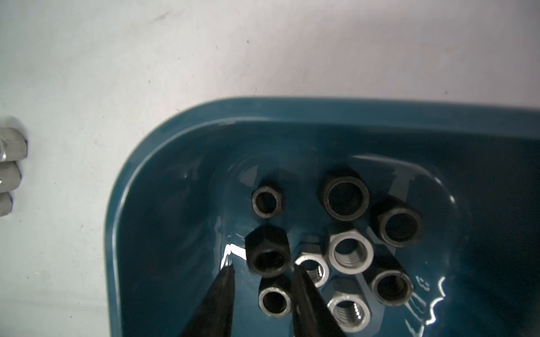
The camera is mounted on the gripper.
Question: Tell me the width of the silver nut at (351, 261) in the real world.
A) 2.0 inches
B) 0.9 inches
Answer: B) 0.9 inches

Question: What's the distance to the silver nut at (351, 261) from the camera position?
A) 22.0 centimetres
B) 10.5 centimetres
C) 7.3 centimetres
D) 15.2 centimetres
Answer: B) 10.5 centimetres

